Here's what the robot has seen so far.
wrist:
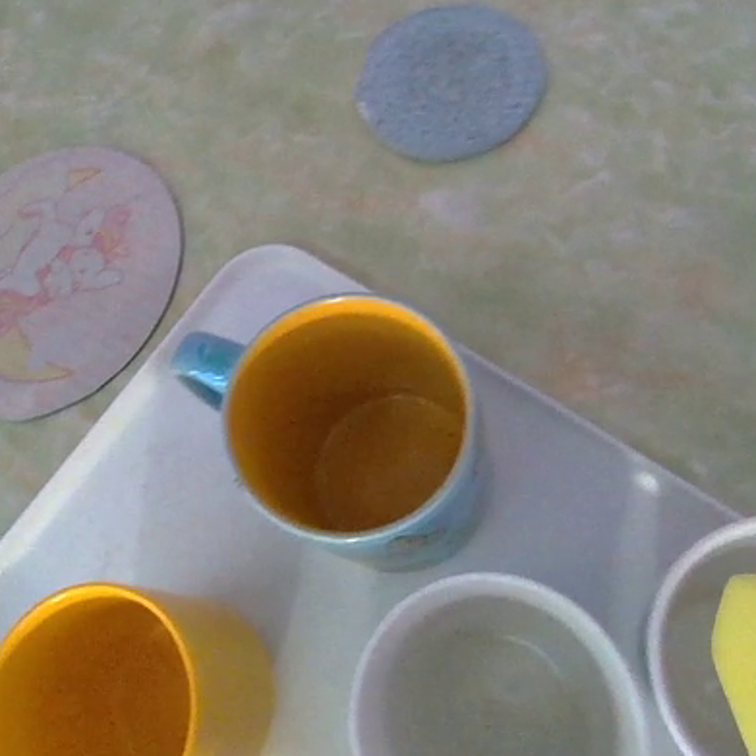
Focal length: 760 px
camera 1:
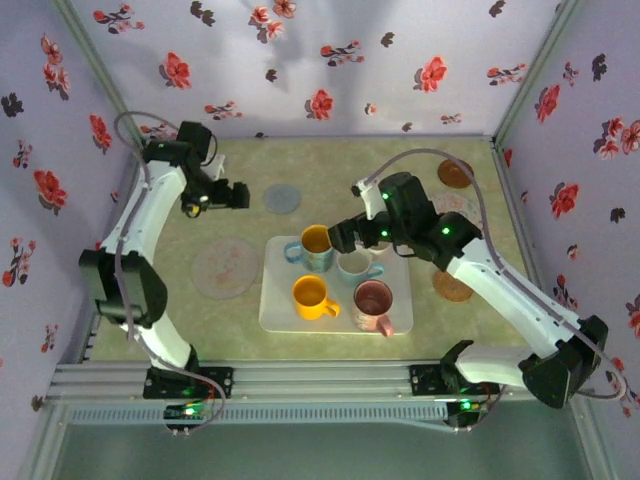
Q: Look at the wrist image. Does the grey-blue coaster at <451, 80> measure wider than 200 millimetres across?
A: no
